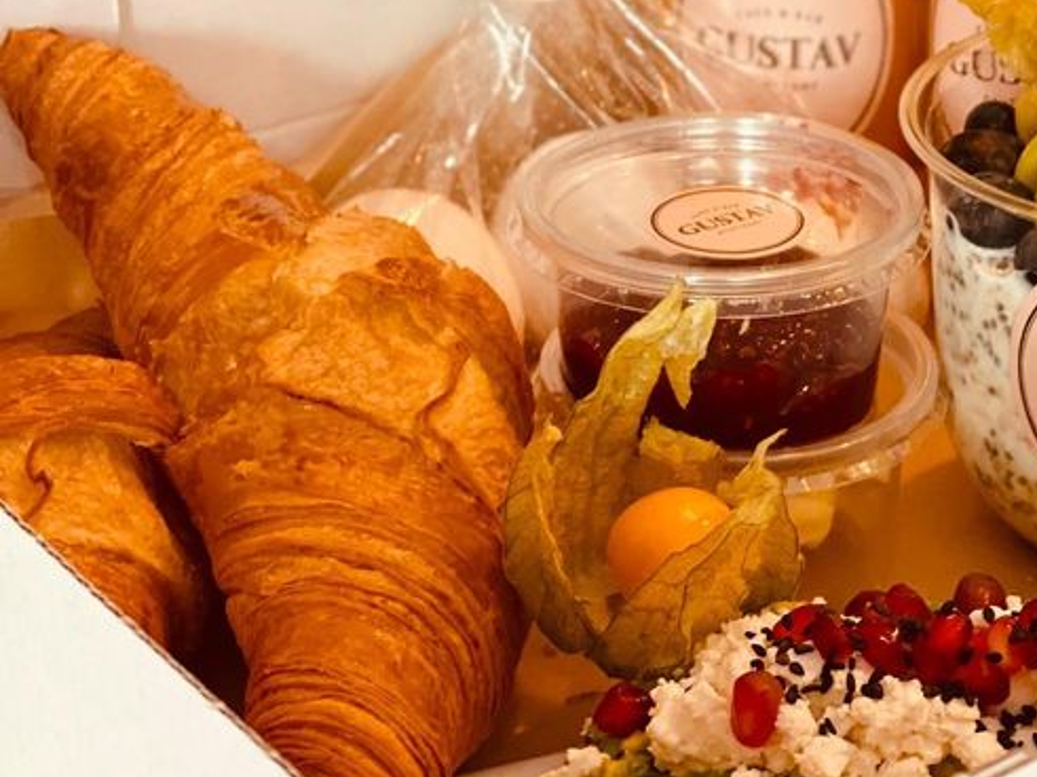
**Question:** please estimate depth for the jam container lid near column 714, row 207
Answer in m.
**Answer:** 0.693 m

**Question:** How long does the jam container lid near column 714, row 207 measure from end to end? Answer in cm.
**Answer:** 8.2 cm

